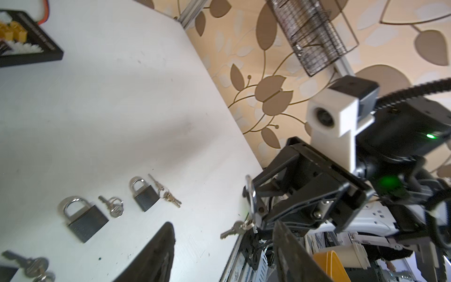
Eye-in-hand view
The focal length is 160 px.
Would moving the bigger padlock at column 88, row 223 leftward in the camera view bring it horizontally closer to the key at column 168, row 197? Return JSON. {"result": "no"}
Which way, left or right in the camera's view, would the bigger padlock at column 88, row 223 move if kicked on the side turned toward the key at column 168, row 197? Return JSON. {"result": "left"}
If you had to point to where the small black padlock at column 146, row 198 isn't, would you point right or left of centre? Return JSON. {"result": "right"}
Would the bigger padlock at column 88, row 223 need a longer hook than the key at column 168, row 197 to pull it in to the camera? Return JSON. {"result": "no"}
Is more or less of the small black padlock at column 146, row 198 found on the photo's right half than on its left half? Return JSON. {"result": "less"}
